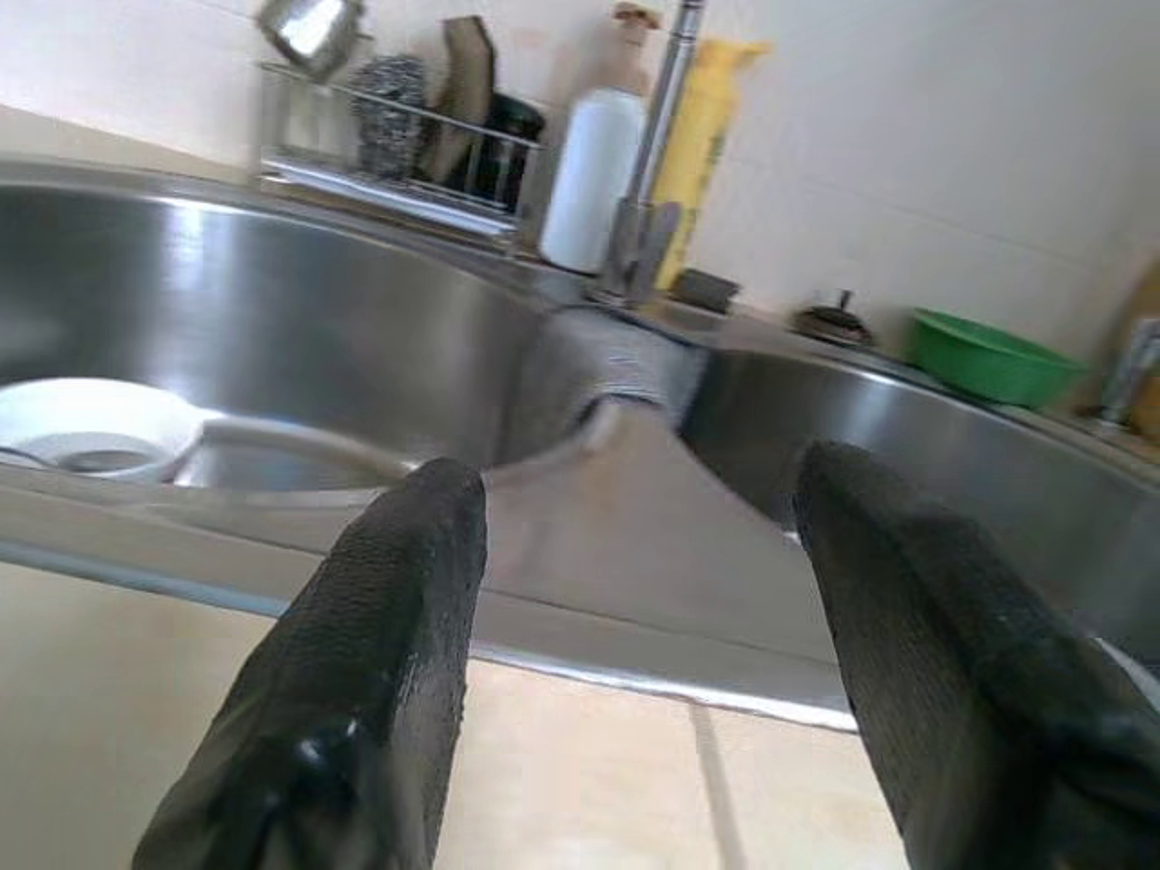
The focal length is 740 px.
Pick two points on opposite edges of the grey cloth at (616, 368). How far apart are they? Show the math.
Real size: about 12.7 cm
Edges: (515, 389), (703, 350)
Size in pixels = sqrt((703 - 515)^2 + (389 - 350)^2) = 192 px
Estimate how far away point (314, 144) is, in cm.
55.8
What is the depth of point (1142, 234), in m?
0.72
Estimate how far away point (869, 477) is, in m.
0.09
